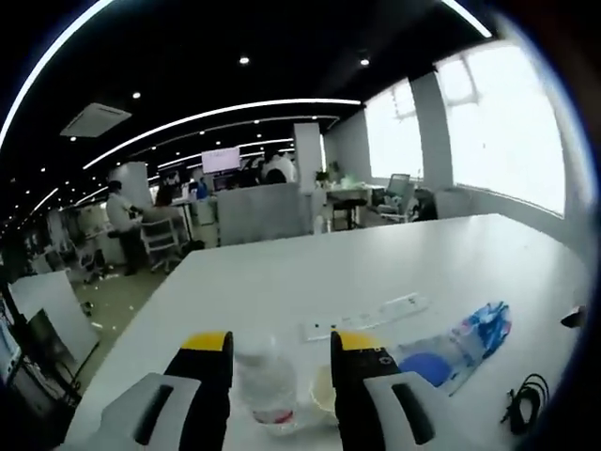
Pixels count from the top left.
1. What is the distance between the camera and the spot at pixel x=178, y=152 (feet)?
14.8
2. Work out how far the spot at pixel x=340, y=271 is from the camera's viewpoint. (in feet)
1.8
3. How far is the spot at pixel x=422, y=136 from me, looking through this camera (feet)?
7.0
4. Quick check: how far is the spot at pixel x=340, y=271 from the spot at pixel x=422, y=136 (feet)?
9.1
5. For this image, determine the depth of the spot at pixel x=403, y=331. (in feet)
1.0
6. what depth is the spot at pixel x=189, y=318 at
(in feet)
1.3
